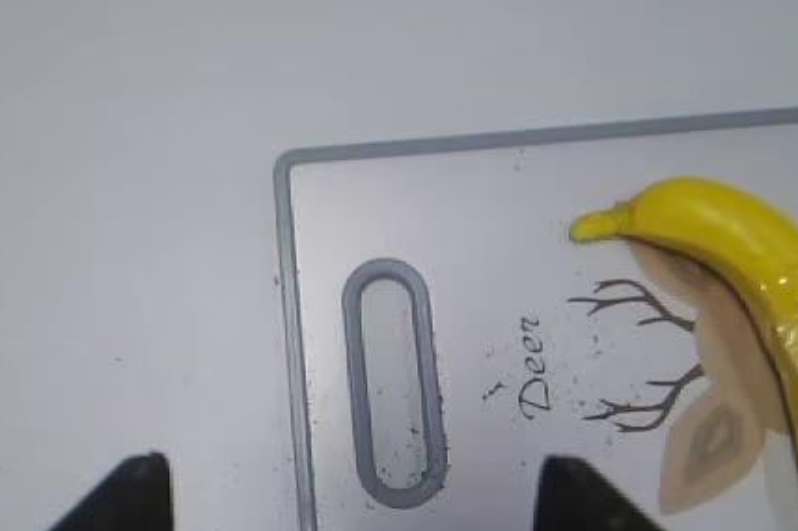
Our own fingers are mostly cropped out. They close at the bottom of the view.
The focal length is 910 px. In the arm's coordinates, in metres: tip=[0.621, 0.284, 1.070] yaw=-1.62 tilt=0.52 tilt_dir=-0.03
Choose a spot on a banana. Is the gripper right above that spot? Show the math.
Banana: pixel (715, 224)
Where the gripper would land: (350, 463)
Offset right in the picture: about 0.151 m
Offset up in the picture: about 0.101 m
Picture right, in the arm's axes = (cos(yaw), sin(yaw)) = (cos(-1.62), sin(-1.62)) = (-0.049, -0.999)
Picture up, in the arm's axes = (-sin(yaw), cos(yaw)) = (0.999, -0.049)
Move = offset right * picture right + offset up * picture up = 0.151 * (-0.049, -0.999) + 0.101 * (0.999, -0.049) = (0.093, -0.156) m
Goal = tip + move = (0.621, 0.284) + (0.093, -0.156) = (0.714, 0.128) m
Distance to move = sqrt(0.093^2 + (-0.156)^2) = 0.182 m
Lined up (within 0.02 m)? 0.182 >= 0.02, so no
